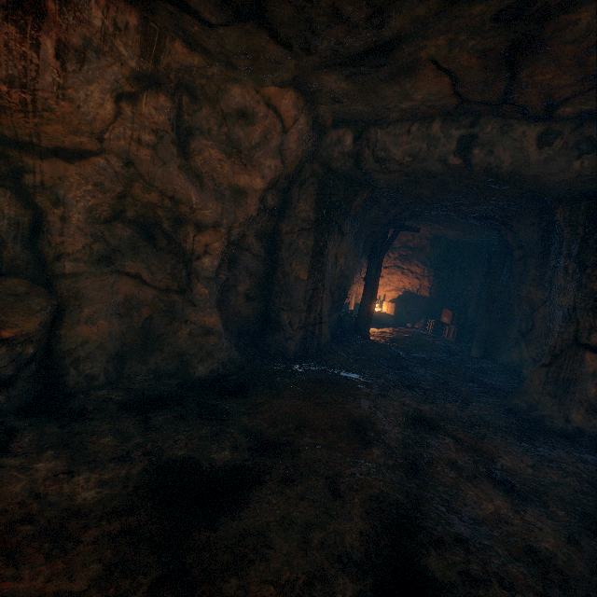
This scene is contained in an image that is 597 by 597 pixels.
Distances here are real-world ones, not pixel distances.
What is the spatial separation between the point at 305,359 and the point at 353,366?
116cm

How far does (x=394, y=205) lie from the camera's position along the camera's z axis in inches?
355

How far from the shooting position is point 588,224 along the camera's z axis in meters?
5.63

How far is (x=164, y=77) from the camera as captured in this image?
4.26 meters

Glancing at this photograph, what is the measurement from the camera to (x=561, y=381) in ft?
17.6

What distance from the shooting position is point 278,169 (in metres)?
6.15

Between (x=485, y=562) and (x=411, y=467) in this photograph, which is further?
(x=411, y=467)

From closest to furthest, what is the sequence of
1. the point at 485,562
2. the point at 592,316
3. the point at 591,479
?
the point at 485,562 → the point at 591,479 → the point at 592,316

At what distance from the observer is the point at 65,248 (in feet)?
14.6

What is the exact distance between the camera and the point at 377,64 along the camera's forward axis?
4176mm

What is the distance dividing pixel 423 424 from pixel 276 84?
5755 mm

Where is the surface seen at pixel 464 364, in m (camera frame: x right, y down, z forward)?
(5.04, 2.00, 9.09)

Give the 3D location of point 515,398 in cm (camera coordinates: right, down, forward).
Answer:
(439, 203, 604)

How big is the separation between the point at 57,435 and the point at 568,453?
6.95 meters

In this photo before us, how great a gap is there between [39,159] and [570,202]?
9.02 m

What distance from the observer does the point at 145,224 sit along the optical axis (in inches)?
220

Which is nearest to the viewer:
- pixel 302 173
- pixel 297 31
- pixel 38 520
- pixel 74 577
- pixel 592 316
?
pixel 74 577

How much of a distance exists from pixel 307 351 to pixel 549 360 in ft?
16.0

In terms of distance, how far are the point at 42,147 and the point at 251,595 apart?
5.26 metres

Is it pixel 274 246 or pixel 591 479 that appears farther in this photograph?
pixel 274 246

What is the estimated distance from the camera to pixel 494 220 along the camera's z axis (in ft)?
26.8

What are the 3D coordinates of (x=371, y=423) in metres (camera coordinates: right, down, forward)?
(1.09, 1.87, 4.45)

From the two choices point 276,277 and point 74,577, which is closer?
point 74,577
